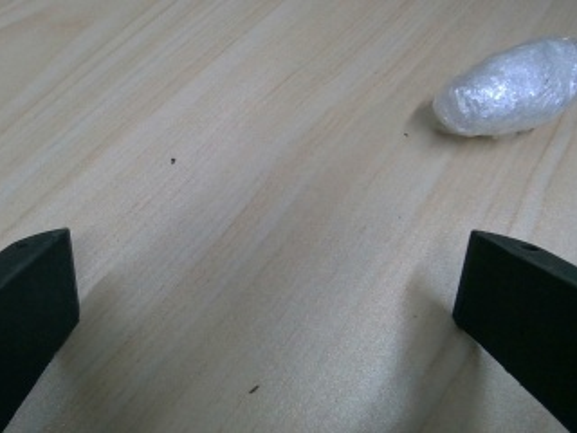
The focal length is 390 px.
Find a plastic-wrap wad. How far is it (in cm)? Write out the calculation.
Position in the image: (516, 91)
Opposite edges: (508, 48), (541, 122)
Size in pixels = √((541 - 508)² + (122 - 48)²) = 81 px
True size ≈ 2.4 cm
Depth = focal length · true size / size in pixels = 390 · 2.4 / 81 = 11.6 cm
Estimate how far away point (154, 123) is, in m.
0.12
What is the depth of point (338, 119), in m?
0.12
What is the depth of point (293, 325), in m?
0.10
